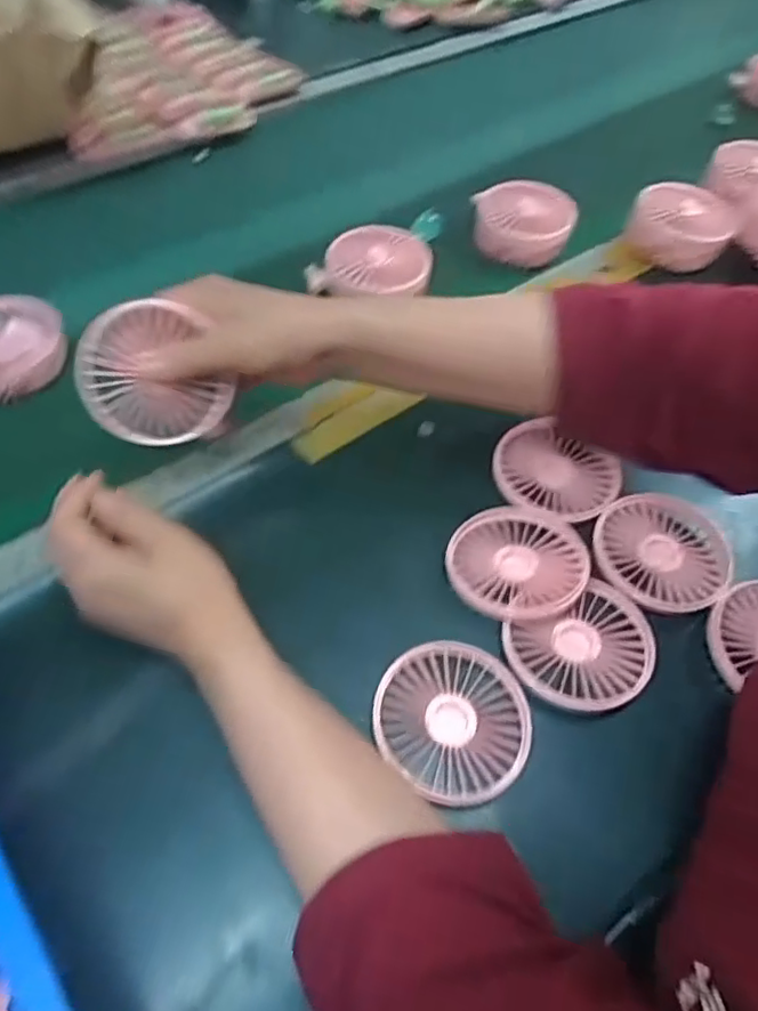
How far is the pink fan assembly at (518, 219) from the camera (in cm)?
64.3
